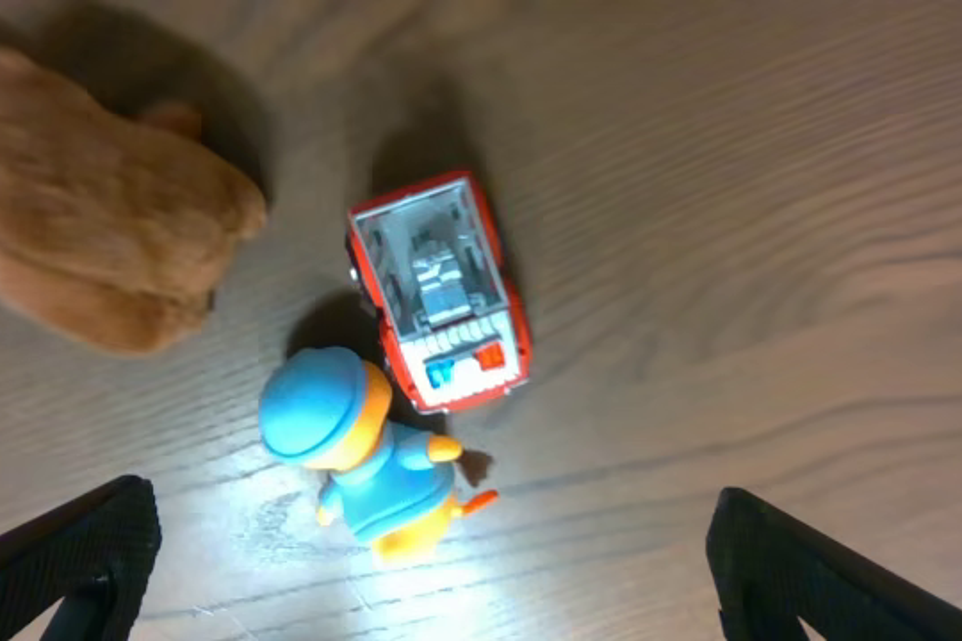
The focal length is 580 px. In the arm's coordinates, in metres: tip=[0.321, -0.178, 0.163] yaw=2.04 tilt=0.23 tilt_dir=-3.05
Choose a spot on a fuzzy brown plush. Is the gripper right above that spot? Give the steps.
Fuzzy brown plush: at (91, 212)
Spot straight below the gripper: (399, 356)
Gap right in the picture ≈ -0.093 m
Gap up in the picture ≈ 0.048 m
Picture right, in the arm's axes = (cos(yaw), sin(yaw)) = (cos(2.04), sin(2.04)) = (-0.452, 0.892)
Picture up, in the arm's axes = (-sin(yaw), cos(yaw)) = (-0.892, -0.452)
Move = gap right * picture right + gap up * picture up = -0.093 * (-0.452, 0.892) + 0.048 * (-0.892, -0.452) = (-0.001, -0.105) m
New position = tip + move = (0.321, -0.178) + (-0.001, -0.105) = (0.320, -0.283) m
Distance to move = sqrt((-0.001)^2 + (-0.105)^2) = 0.105 m
Lined up (within 0.02 m)? 0.105 >= 0.02, so no
